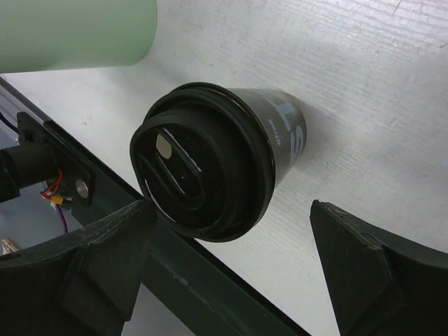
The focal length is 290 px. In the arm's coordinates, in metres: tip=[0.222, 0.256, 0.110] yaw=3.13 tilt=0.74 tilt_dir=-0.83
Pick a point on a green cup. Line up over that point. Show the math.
Green cup: at (60, 26)
Going straight down, the gripper lands at: (228, 194)
Offset right in the image ≈ -0.159 m
Offset up in the image ≈ 0.087 m
Image right, in the arm's axes = (cos(yaw), sin(yaw)) = (cos(3.13), sin(3.13)) = (-1.000, 0.012)
Image up, in the arm's axes = (-sin(yaw), cos(yaw)) = (-0.012, -1.000)
Move = offset right × image right + offset up × image up = -0.159 × (-1.000, 0.012) + 0.087 × (-0.012, -1.000) = (0.158, -0.089) m
New position = tip + move = (0.222, 0.256) + (0.158, -0.089) = (0.380, 0.167) m
Length of the move = √(0.158² + (-0.089)²) = 0.181 m
Lined up before the move (within 0.02 m)? 0.181 ≥ 0.02, so no
